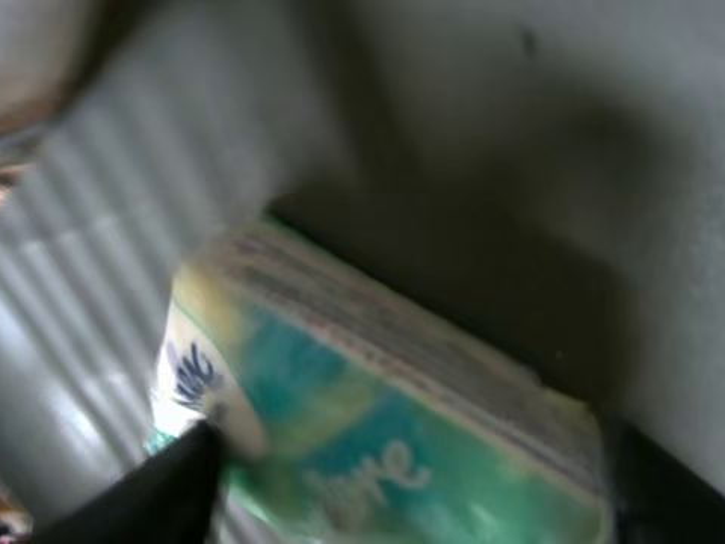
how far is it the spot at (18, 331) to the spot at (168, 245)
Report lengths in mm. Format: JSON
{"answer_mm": 58}

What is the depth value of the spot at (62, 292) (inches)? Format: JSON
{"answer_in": 4.9}

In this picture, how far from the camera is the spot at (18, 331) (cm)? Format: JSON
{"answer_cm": 13.4}

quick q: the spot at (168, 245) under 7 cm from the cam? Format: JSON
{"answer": false}

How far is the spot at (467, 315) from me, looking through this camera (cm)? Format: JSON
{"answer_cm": 9.2}

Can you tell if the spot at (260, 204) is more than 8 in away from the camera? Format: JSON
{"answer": false}

